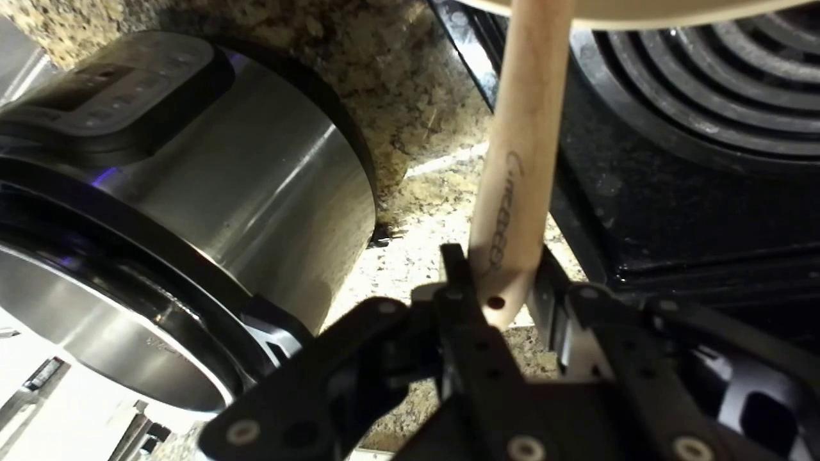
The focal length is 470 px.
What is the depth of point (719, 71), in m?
0.201
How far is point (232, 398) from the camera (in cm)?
28.0
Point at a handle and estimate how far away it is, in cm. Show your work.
Location: (510, 212)
Edge pixels: (486, 155), (554, 167)
Size in pixels = sqrt((554 - 486)^2 + (167 - 155)^2) = 69 px
Actual size: about 2.1 cm
Distance from the camera = focal length * actual size / size in pixels = 470 * 2.1 / 69 = 14.3 cm
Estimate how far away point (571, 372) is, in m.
0.123
